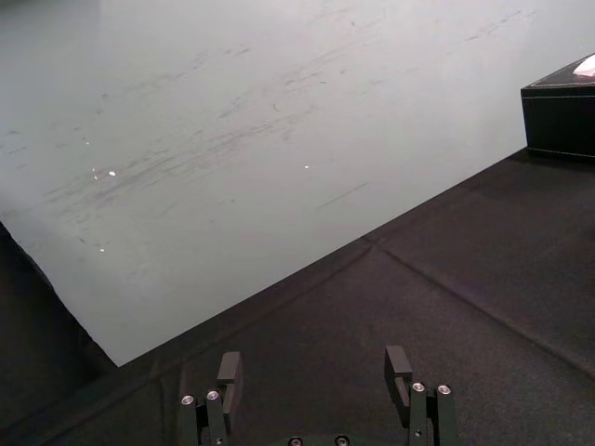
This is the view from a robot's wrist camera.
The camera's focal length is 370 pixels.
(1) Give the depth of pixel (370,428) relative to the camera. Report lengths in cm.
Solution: ~29.3cm.
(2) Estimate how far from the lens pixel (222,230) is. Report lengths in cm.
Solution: ~70.6cm.
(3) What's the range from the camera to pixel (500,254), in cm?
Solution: ~40.3cm.
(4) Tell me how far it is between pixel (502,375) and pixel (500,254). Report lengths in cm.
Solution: ~16.7cm.
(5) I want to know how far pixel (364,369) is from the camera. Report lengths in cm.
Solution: ~35.7cm.
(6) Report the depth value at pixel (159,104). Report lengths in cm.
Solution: ~61.1cm.
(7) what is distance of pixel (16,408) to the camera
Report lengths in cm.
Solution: ~56.4cm.
